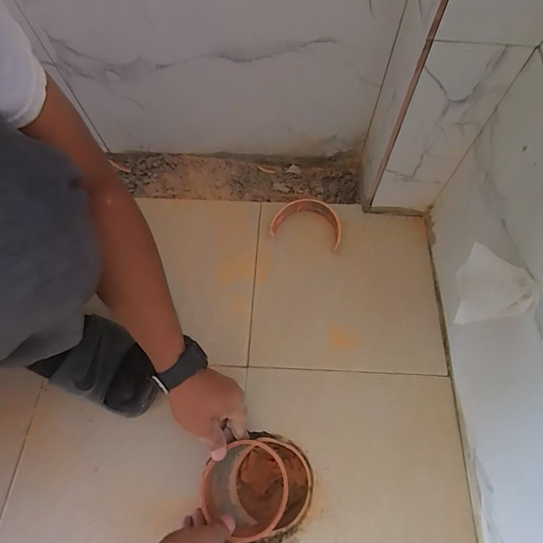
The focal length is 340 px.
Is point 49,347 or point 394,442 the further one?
point 394,442

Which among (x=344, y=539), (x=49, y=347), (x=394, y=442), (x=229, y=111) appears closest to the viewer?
(x=49, y=347)

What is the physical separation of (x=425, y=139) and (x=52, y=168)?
1.433 ft

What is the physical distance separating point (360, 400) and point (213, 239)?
338mm

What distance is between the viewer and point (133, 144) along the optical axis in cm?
63.4

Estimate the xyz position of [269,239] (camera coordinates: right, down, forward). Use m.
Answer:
(-0.002, -0.054, 0.589)

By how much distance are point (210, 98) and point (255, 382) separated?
0.438m

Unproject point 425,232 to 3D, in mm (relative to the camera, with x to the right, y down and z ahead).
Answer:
(262, -65, 577)

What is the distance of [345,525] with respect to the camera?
0.422 metres

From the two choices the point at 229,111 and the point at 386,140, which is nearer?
the point at 386,140

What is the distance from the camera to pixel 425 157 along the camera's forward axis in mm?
480

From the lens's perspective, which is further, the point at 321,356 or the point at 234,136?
the point at 234,136

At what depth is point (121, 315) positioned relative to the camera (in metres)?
0.387

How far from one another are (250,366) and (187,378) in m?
0.136

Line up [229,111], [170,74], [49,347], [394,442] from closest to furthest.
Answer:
1. [49,347]
2. [394,442]
3. [170,74]
4. [229,111]

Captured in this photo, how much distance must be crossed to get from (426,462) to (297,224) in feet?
1.298

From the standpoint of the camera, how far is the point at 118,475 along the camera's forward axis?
45.5cm

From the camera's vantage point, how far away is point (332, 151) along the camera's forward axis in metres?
0.640

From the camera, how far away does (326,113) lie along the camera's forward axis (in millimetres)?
569

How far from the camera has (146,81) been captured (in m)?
0.518

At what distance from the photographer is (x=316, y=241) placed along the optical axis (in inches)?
22.78

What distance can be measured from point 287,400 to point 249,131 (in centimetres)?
44.8

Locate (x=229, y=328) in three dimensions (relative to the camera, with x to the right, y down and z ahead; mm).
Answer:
(-64, 88, 532)
